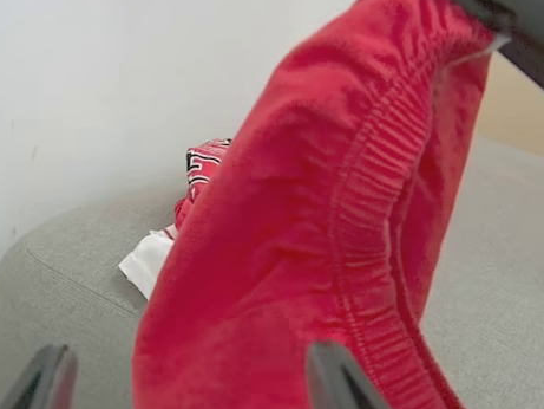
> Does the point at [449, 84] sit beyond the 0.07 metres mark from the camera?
Yes
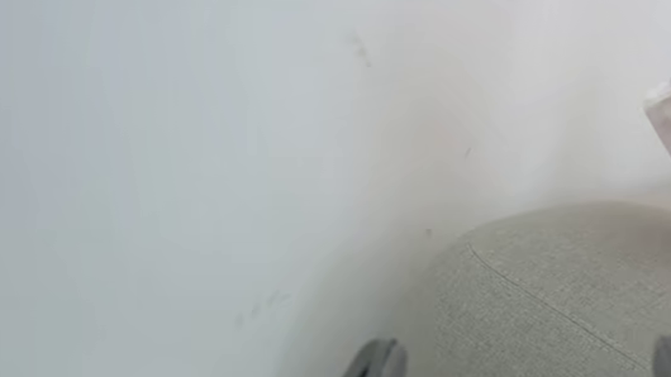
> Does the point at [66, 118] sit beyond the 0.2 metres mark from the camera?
Yes
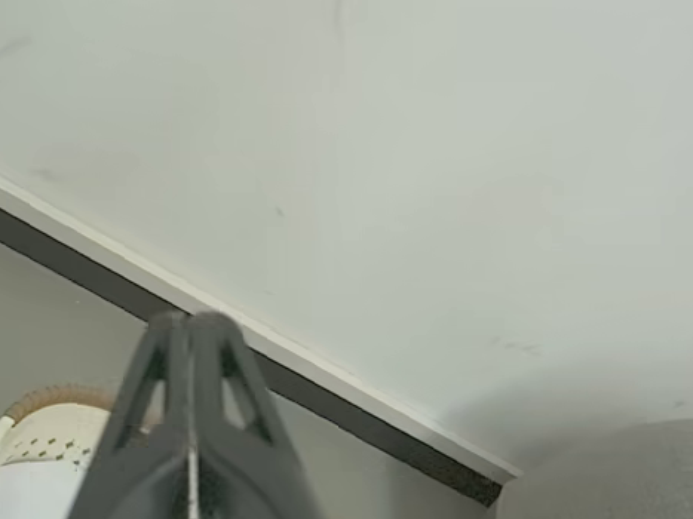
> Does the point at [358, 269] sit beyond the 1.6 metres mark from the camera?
No
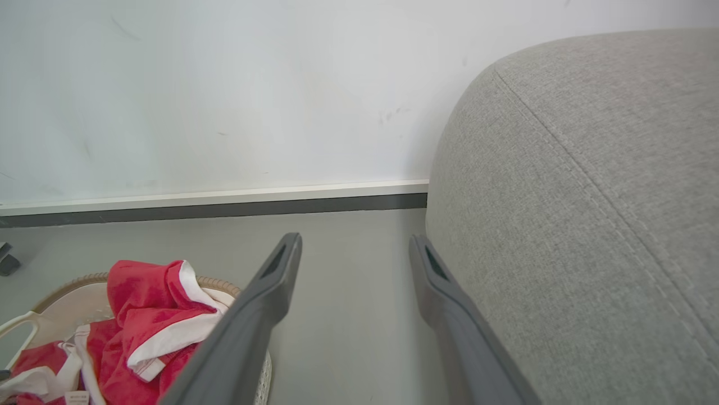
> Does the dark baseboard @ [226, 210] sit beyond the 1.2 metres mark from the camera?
No
